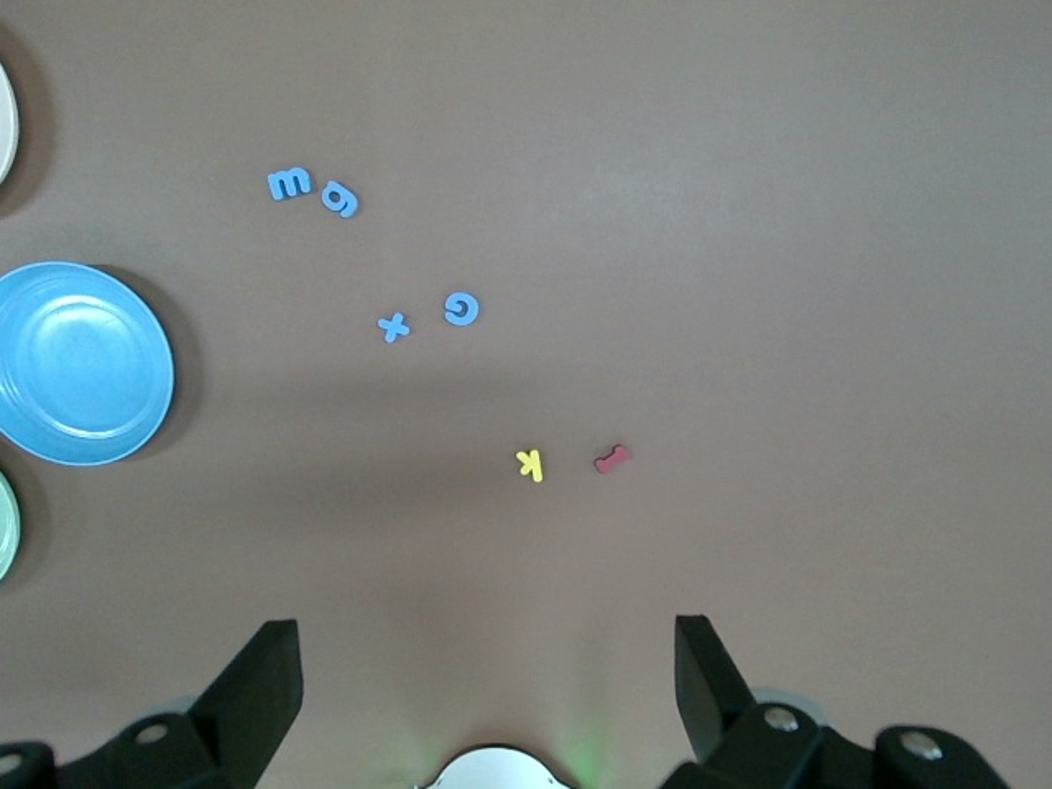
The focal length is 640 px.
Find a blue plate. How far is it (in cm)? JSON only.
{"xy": [74, 364], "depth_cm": 62.3}
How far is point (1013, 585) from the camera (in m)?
0.669
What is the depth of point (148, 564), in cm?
67.5
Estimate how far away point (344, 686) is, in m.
0.701
